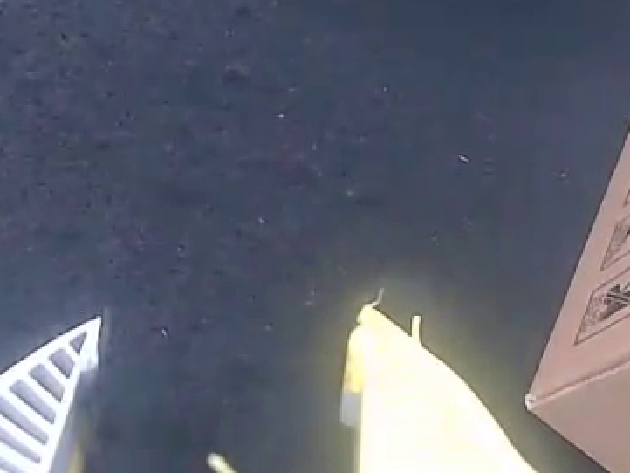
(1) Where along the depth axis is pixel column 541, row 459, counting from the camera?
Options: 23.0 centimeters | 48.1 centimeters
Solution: 23.0 centimeters
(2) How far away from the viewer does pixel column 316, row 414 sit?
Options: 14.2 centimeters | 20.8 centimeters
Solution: 20.8 centimeters
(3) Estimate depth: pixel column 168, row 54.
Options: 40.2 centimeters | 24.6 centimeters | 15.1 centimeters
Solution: 24.6 centimeters
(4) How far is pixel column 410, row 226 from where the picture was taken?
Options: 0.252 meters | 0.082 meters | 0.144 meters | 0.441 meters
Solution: 0.252 meters
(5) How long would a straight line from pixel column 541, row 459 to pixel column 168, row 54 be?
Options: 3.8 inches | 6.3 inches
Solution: 6.3 inches
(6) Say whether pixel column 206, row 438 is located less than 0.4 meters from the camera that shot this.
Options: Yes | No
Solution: Yes
